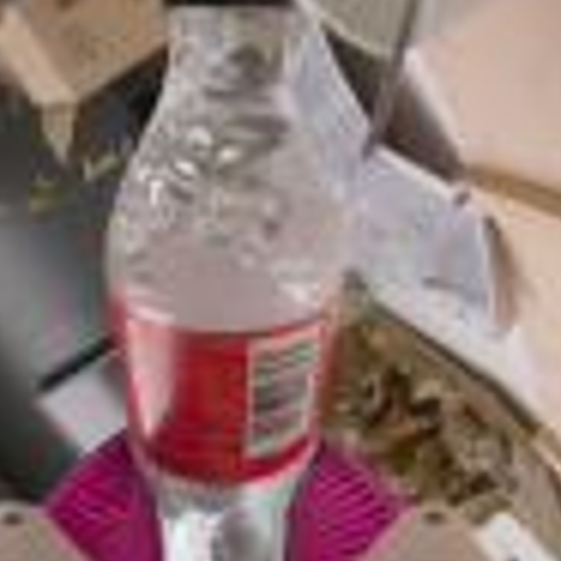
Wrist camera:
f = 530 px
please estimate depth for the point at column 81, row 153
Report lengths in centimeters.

212.5 centimeters

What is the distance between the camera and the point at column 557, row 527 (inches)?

18.0 inches

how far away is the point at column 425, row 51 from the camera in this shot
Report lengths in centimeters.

26.7 centimeters

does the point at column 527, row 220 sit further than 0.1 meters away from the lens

Yes

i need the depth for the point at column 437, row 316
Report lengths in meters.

0.571 meters

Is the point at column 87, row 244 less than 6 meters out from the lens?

Yes

